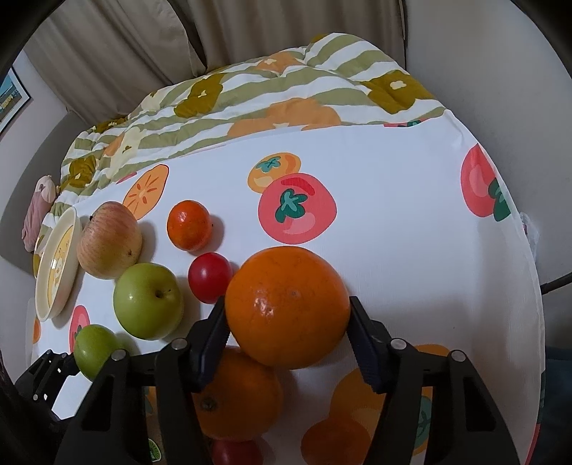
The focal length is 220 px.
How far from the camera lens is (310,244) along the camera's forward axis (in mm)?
147

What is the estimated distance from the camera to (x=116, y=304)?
0.11 m

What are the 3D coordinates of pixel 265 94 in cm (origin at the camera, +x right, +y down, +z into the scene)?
(-6.1, -44.1, 53.4)

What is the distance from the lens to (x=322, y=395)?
0.344ft

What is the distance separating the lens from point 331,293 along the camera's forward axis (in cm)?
9.1

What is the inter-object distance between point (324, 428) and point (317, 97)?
629mm

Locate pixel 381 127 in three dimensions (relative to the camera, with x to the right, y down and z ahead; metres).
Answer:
(0.095, -0.116, 0.181)

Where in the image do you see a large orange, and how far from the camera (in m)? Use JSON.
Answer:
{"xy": [287, 307], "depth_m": 0.084}

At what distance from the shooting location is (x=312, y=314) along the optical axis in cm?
8.4

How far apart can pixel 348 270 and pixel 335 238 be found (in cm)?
2.4

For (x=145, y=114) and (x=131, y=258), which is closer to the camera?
(x=131, y=258)

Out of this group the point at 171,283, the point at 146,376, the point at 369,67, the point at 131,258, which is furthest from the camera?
the point at 369,67

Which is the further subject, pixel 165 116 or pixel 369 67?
pixel 165 116

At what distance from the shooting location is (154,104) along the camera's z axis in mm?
832

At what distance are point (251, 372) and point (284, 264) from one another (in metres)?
0.05

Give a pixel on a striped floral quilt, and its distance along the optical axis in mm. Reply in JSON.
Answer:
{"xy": [286, 96], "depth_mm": 518}

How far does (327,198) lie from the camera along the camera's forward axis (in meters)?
0.16

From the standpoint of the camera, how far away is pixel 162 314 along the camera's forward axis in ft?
0.38

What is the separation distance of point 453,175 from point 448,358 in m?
0.15
